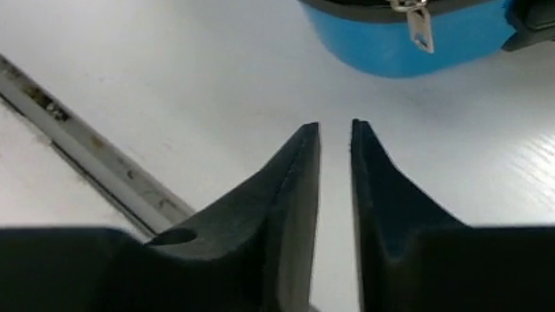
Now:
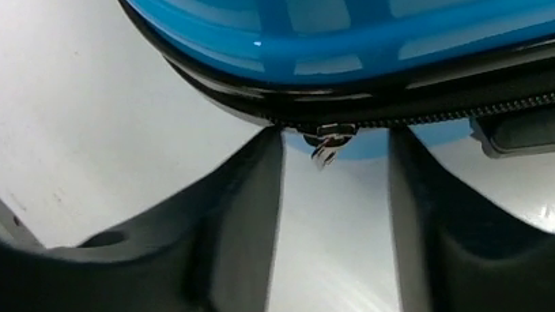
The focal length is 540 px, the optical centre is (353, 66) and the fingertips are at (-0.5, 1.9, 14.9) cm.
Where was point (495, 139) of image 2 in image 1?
[528, 19]
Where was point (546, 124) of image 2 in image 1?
out of view
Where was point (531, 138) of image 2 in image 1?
[554, 14]
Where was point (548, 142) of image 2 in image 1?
out of view
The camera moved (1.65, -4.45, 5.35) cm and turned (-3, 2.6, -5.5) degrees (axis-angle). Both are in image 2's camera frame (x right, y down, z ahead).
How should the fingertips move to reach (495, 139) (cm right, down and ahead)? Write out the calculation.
Same point in image 1: (528, 19)
Lens distortion: small
Corrected for the turn = (528, 19) rotated by (3, -2.6, 5.5) degrees = (507, 7)
Shift in y = 7 - 139 = -132 px
Pixels from centre = 7 - 66 = -59 px
Depth = (focal length * move down - pixels from centre * move ahead) / shift = (540 * (-4.45) - (-59) * 5.35) / (-132) = (-2403 - (-315.65)) / (-132) = -2087.35 / (-132) = 15.8 cm
Right of the camera = (x - centre x) * depth / focal length = (495 - 353) * 15.8 / 540 = 4.2 cm
Down from the camera = (y - centre y) * depth / focal length = (139 - 66) * 15.8 / 540 = 2.1 cm
Offset = (right, down, depth) - fingertips = (4.2, 2.1, 15.8) - (-0.5, 1.9, 14.9) = (4.7, 0.2, 0.9) cm
Between the fingers? maybe
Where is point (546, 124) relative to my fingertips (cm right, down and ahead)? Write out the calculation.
Same point in image 1: out of view, so can't triangulate
Estimated depth ~ 15.9 cm
Right of the camera = (x - centre x) * depth / focal length = (546 - 353) * 15.9 / 540 = 5.7 cm
Down from the camera = (y - centre y) * depth / focal length = (124 - 66) * 15.9 / 540 = 1.7 cm
Offset = (right, down, depth) - fingertips = (5.7, 1.7, 15.9) - (-0.5, 1.9, 14.9) = (6.2, -0.2, 1.0) cm
Between the fingers? no
